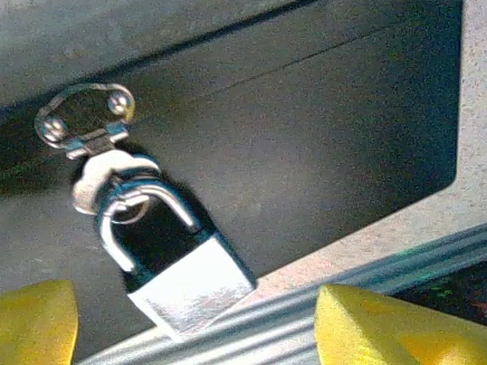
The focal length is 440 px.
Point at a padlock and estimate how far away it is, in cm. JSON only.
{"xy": [182, 297], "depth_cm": 11.8}
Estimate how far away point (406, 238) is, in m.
0.430
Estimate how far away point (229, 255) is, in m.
0.118
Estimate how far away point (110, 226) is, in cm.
11.1
